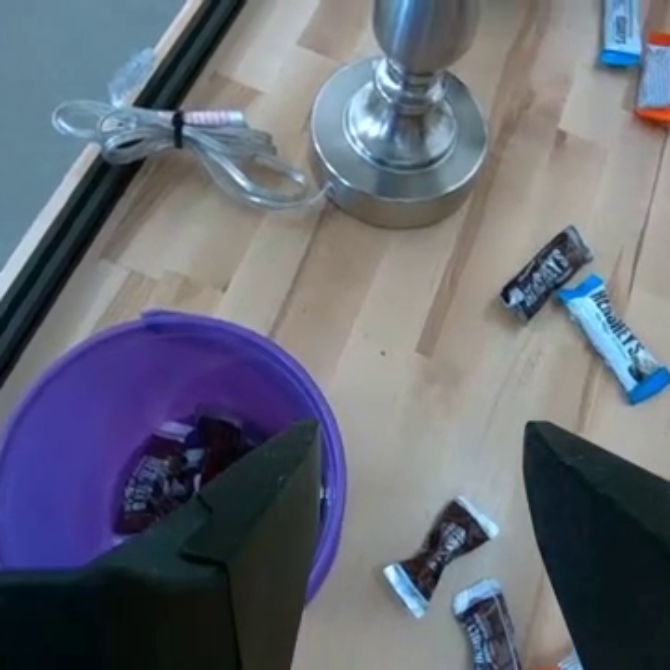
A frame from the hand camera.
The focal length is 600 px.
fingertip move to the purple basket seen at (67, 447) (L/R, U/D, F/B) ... 15.7 centimeters to the left, then 9.2 centimeters down, then 15.8 centimeters forward
